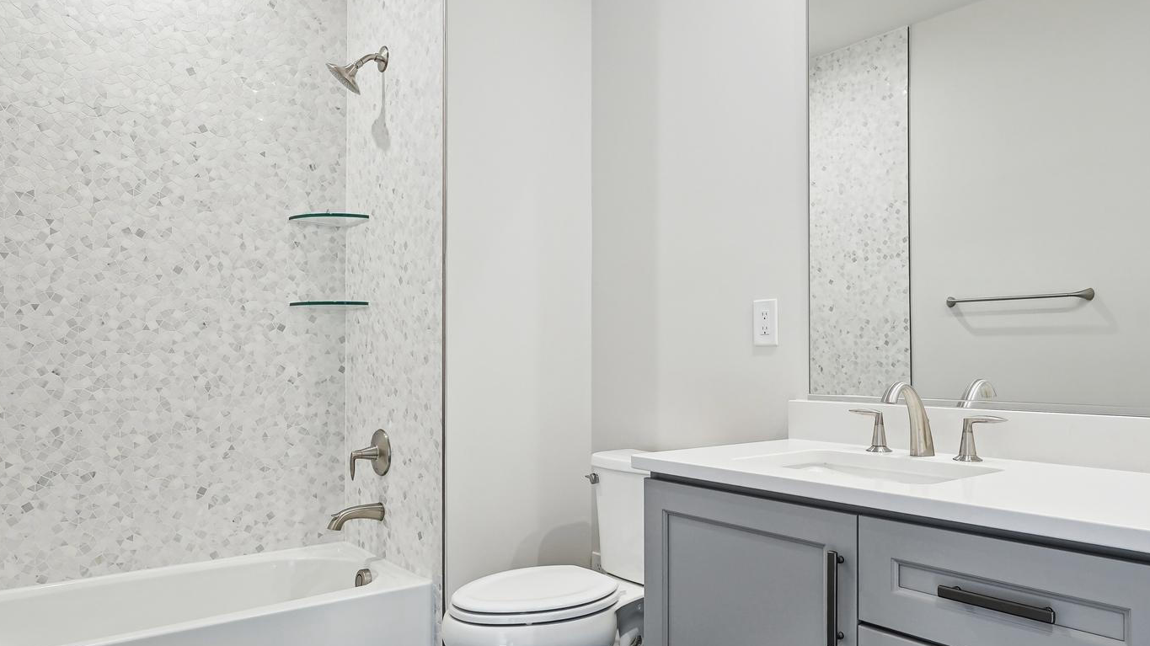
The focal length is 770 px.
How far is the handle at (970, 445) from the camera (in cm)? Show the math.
Opposite edges: (984, 415), (974, 462)
Real span ≈ 9.8 cm
Span in pixels = sqrt((984 - 974)^2 + (462 - 415)^2) = 48 px
Depth = focal length * real span / span in pixels = 770 * 9.8 / 48 = 157.2 cm
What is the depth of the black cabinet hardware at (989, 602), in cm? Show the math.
Opposite edges: (937, 591), (1056, 617)
Real span ≈ 17.0 cm
Span in pixels = sqrt((1056 - 937)^2 + (617 - 591)^2) = 122 px
Depth = focal length * real span / span in pixels = 770 * 17.0 / 122 = 107.3 cm
